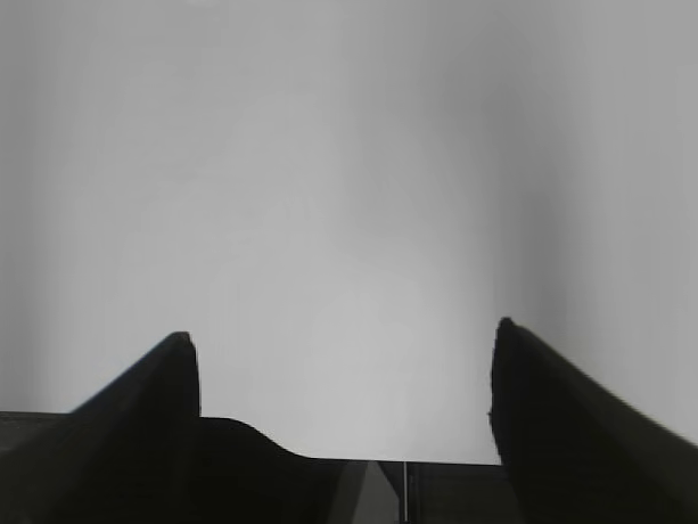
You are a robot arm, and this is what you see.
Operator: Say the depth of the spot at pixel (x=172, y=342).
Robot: ~110 millimetres.
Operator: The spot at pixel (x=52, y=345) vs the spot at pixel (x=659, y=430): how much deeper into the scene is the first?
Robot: ~311 millimetres.
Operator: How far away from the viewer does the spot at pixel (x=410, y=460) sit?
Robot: ~360 millimetres.
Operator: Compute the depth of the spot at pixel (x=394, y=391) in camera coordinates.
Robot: ~360 millimetres.
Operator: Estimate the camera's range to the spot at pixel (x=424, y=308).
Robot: ~356 millimetres.
